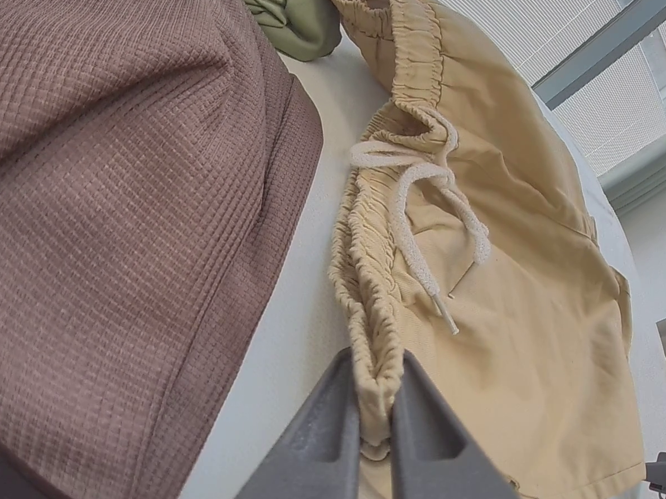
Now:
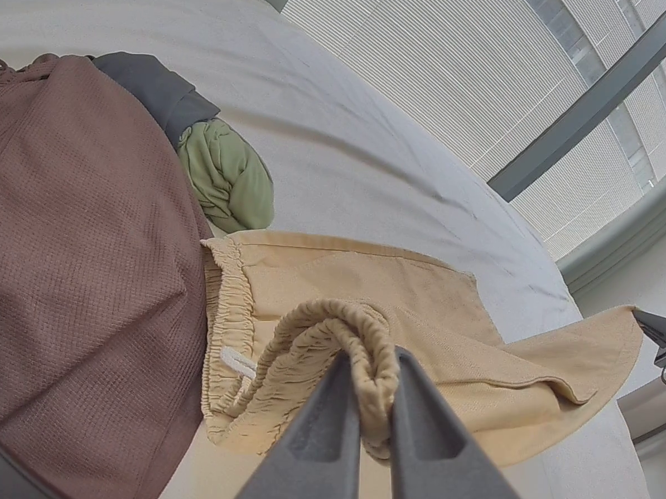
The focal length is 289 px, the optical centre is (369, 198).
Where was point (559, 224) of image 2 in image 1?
[583, 151]
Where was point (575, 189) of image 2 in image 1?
[602, 114]
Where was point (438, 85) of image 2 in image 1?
out of view
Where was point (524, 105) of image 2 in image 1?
[556, 19]
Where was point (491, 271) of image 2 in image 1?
hidden
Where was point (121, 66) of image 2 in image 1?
out of view
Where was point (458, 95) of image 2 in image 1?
[487, 3]
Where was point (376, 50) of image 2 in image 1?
out of view
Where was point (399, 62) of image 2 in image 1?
out of view
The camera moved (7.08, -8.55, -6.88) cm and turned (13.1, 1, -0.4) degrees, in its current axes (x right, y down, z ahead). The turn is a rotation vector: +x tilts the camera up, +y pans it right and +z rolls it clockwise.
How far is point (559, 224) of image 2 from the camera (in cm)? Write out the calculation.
Same point in image 1: (583, 151)
Lens distortion: too large to triangulate
Depth by eye ≈ 153.0 cm
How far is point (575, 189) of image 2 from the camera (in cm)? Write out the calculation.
Same point in image 1: (602, 114)
Lens distortion: too large to triangulate
Depth by eye ≈ 139.9 cm
